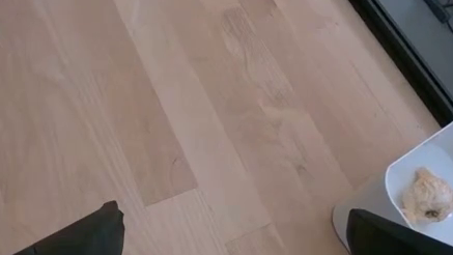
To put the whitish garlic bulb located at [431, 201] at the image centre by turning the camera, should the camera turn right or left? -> right
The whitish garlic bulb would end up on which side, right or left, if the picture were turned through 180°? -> left
